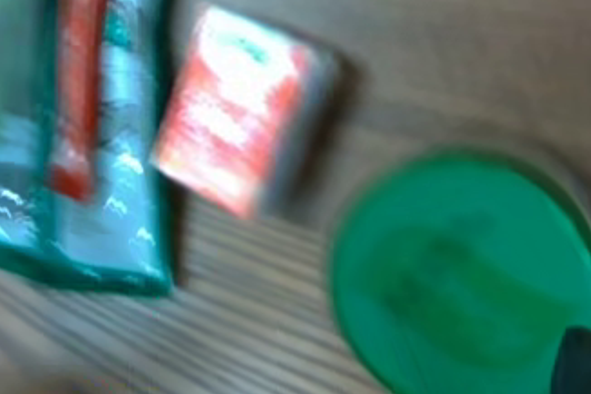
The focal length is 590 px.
Operator: how far ahead along the gripper direction is the green lid @ (466, 278)
Robot: About 4.4 cm
Operator: How much do the fingers need to go left or right to get in line with the green lid @ (466, 278)?
Robot: 4.7 cm to the right
